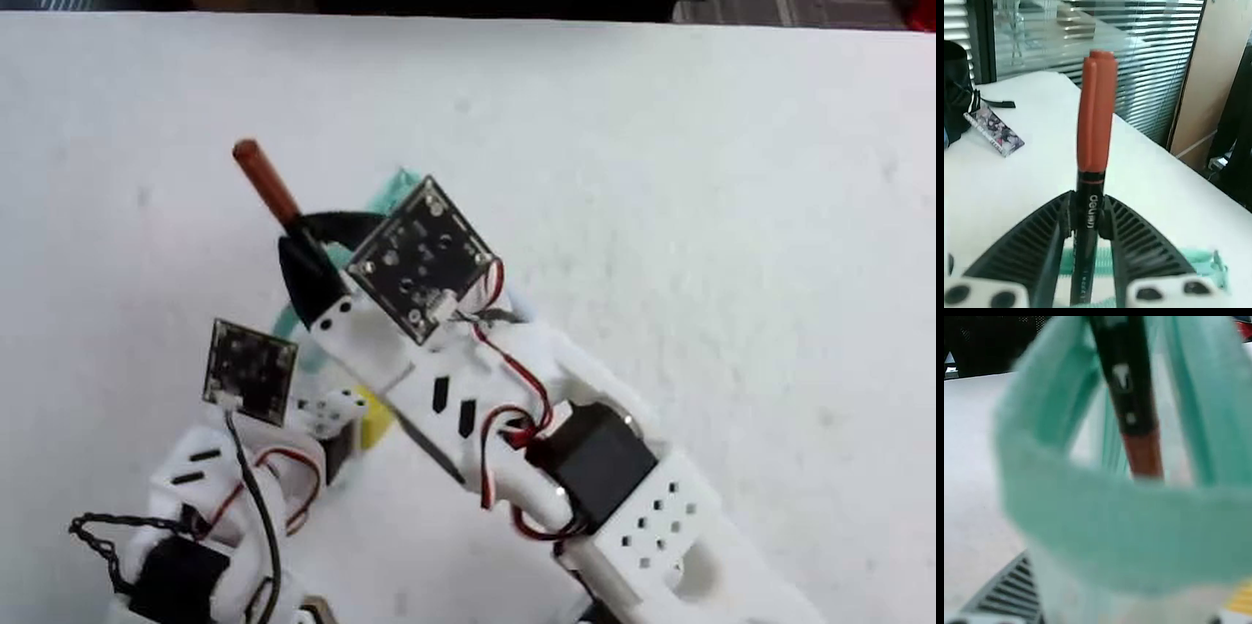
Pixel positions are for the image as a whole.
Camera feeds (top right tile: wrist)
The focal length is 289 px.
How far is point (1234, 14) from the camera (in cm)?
105.8
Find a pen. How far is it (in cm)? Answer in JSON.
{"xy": [1093, 154], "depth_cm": 12.1}
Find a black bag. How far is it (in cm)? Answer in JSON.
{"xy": [953, 63], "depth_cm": 41.8}
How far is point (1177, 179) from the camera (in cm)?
50.5
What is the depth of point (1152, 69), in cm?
103.8
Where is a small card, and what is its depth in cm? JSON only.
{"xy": [994, 132], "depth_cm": 47.2}
